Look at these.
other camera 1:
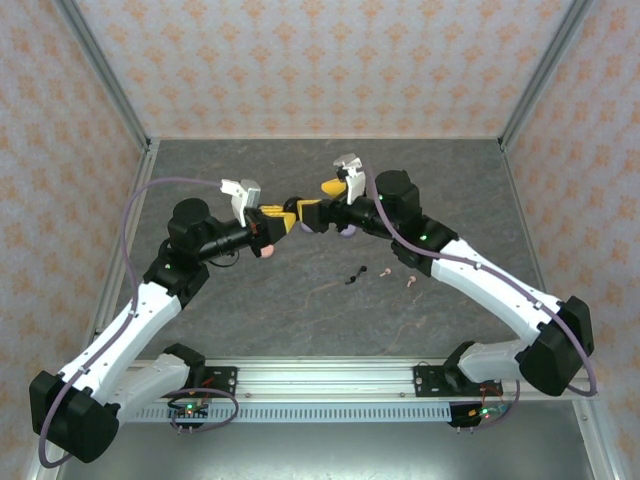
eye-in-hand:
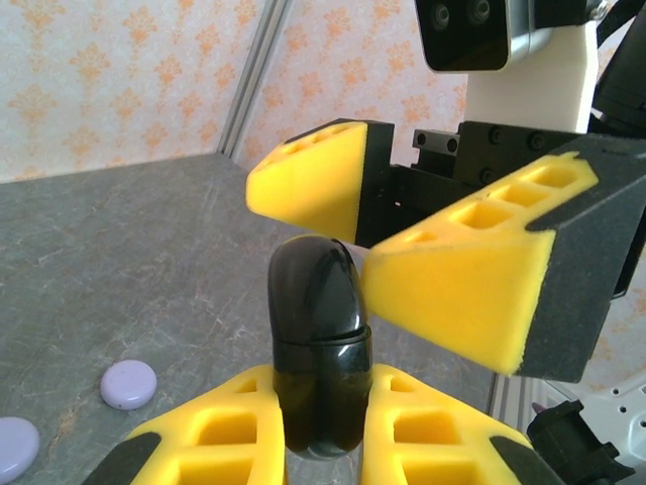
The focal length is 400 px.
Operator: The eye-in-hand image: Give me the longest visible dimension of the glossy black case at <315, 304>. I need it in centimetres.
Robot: 4.4 centimetres.
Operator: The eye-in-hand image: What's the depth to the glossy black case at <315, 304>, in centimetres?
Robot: 7.3 centimetres.
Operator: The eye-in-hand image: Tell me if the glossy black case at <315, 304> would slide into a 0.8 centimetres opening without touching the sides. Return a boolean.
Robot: False
